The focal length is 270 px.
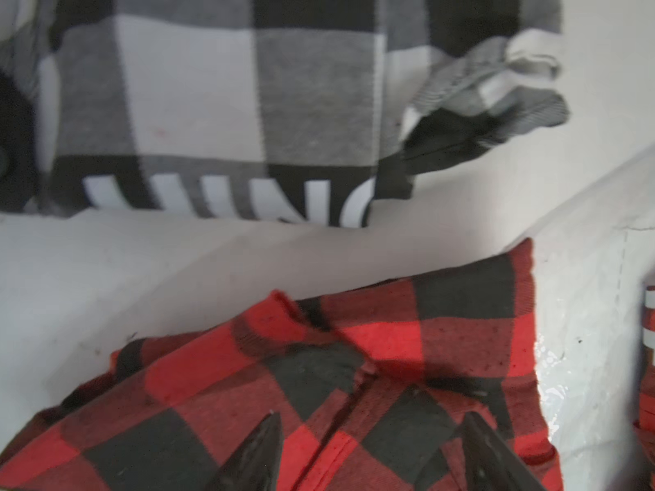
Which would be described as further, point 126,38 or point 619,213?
point 619,213

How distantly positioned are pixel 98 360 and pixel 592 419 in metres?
0.301

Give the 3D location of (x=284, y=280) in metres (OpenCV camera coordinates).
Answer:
(-0.021, 0.017, 0.142)

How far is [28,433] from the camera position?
0.119m

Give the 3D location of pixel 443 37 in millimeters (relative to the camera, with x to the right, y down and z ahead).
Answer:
(42, -69, 97)

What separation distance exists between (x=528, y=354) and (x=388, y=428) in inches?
2.70

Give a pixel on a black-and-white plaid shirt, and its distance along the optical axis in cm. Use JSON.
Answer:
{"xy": [214, 85], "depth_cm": 9.6}

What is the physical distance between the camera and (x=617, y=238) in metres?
0.149

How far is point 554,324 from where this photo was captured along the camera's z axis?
157mm

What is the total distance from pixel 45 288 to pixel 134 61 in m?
0.111

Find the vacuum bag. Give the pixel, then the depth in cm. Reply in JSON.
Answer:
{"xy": [580, 306], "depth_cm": 15.6}

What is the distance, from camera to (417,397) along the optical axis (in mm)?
119

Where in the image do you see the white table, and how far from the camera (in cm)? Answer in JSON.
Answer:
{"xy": [68, 276], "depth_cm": 13.7}

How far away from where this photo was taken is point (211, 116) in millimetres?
98

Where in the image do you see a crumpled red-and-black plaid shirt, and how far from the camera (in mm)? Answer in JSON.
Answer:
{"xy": [197, 404], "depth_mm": 109}

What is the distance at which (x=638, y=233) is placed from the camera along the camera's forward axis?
14.9 cm

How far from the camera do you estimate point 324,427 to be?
120 mm

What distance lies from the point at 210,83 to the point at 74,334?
13.5 centimetres

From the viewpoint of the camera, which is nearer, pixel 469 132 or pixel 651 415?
pixel 469 132

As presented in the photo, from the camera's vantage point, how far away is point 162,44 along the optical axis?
0.308 feet
